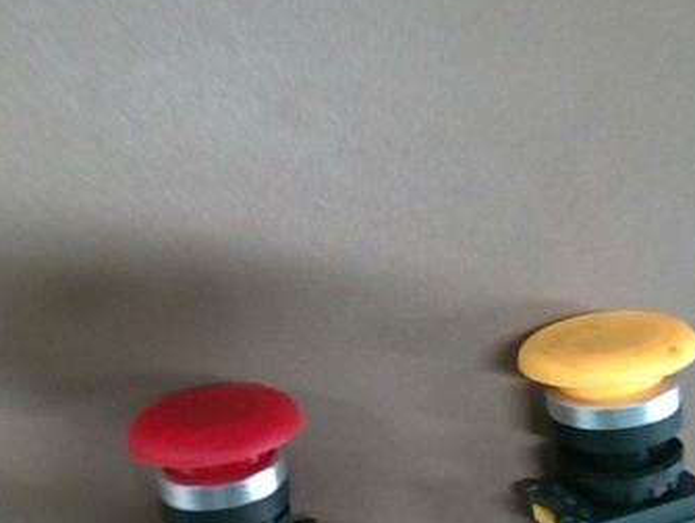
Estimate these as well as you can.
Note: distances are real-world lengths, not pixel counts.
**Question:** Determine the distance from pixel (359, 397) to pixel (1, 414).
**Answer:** Just about 8.7 centimetres.

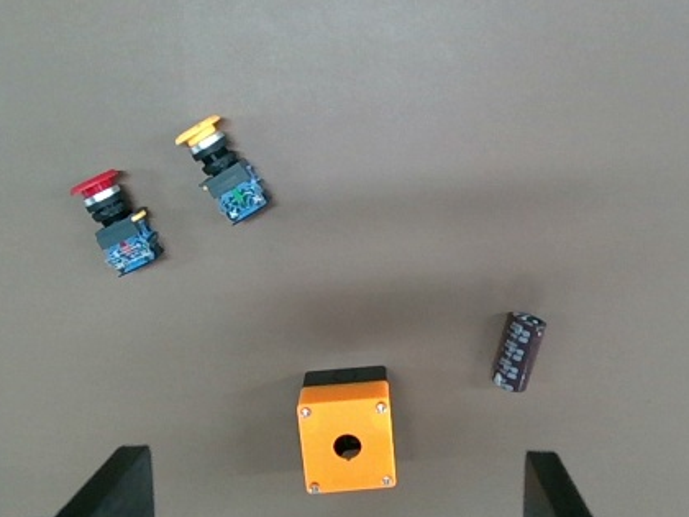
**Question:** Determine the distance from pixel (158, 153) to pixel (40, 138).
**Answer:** Just about 9.3 centimetres.

